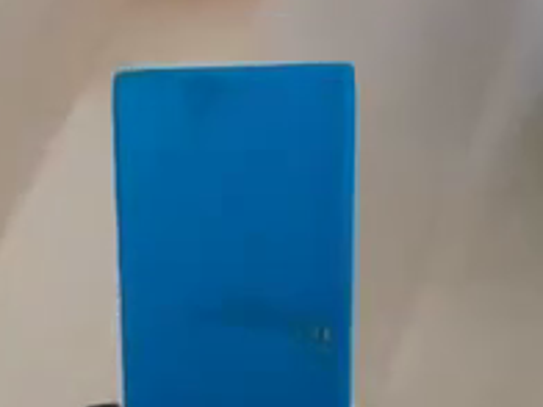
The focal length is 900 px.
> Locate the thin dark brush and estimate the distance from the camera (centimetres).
thin dark brush not found
> Find the blue block. Give the pixel, then the depth in centimetres.
[234, 391], 9.2 centimeters
> Give the 3D distance separating point [275, 148] and point [214, 173].
about 0.7 centimeters
